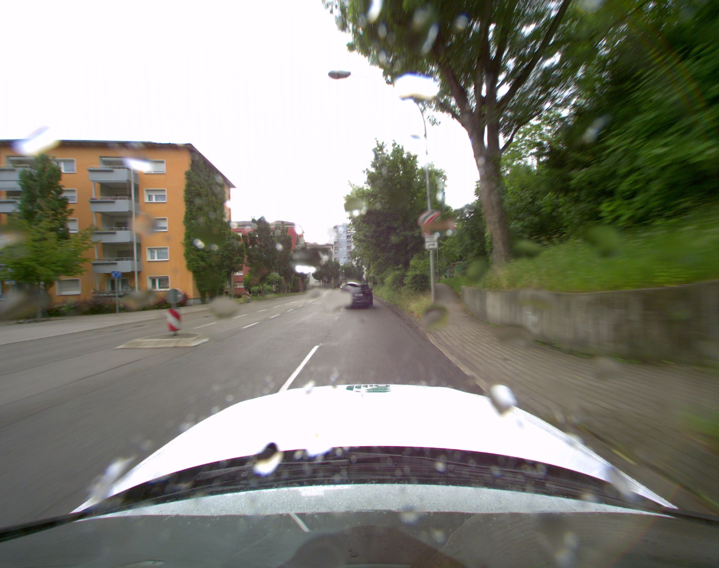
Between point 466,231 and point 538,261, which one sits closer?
point 538,261

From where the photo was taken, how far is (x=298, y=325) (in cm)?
992

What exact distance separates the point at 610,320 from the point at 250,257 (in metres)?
35.7

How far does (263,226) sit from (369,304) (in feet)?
81.3

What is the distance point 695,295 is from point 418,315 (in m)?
7.61

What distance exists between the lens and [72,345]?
7.63 metres

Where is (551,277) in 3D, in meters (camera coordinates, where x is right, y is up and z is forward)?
(4.03, 0.10, 5.81)

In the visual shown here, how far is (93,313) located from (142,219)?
32.3ft

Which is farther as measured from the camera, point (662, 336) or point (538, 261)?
point (538, 261)

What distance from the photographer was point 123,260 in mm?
26584

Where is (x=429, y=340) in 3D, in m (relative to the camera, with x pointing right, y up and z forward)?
(1.69, -1.51, 7.00)

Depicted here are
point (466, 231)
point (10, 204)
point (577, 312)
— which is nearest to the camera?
point (577, 312)

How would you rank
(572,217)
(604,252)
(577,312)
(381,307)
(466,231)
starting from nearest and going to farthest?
(577,312) < (604,252) < (572,217) < (466,231) < (381,307)

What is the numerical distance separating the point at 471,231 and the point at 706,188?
19.2ft

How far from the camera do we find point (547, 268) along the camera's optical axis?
6.48 m

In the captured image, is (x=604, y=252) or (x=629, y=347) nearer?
(x=629, y=347)

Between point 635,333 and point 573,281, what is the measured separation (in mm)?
1242

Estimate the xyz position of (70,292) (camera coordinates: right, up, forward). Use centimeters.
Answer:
(-2745, -95, 2514)

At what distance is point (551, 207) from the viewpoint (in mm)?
9553

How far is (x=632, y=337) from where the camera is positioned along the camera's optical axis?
4.26m

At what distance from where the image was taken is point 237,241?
27392mm

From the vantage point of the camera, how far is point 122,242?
24196 millimetres

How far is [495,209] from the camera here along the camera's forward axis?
29.2 feet
